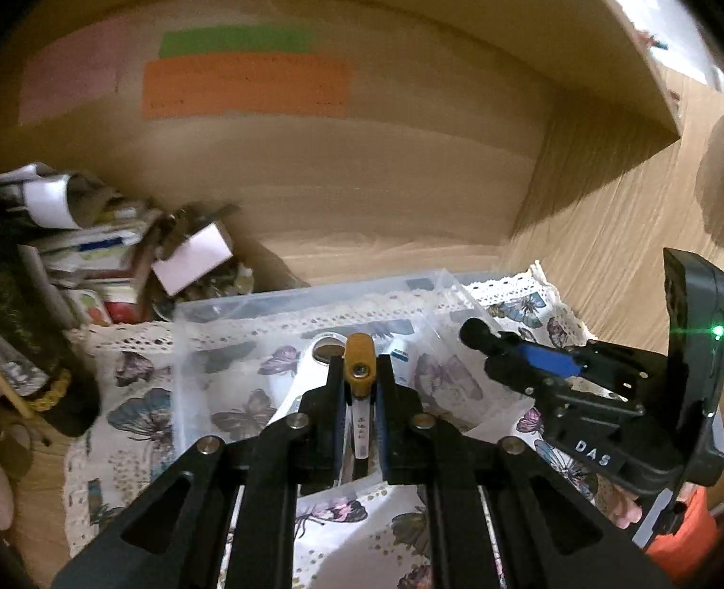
In terms of distance to the camera, which is greater: the spot at column 445, row 443 or the bin at column 228, row 307? Reply in plain English.
Of the spot at column 445, row 443 and the bin at column 228, row 307, the more remote from the camera is the bin at column 228, row 307.

Estimate depth: the spot at column 459, row 257. (in inches) Reply in plain English.
The range from the camera to the spot at column 459, row 257 is 17.6 in.

Depth difference? the spot at column 379, row 148 vs. the spot at column 306, row 53. (in inches) Reply in plain English.
How much farther the spot at column 379, row 148 is than the spot at column 306, row 53 from the camera: 3.6 in.

How far does the spot at column 429, row 299 lie from the point of view of this shot? (in inches) Reply in plain English.
Measured from the camera, the spot at column 429, row 299 is 12.6 in away.

Camera distance of the spot at column 222, row 269? (in inches) Reply in plain English.
The spot at column 222, row 269 sits 10.4 in from the camera.

camera to the spot at column 274, row 170 distance pls
(in inches) Reply in plain English.
The spot at column 274, row 170 lies at roughly 10.6 in from the camera.

If you measured straight from the bin at column 228, row 307 to the spot at column 222, row 269 with a ruler, what would you get? (in inches) Reply in plain English.
distance from the bin at column 228, row 307 to the spot at column 222, row 269 is roughly 2.6 in

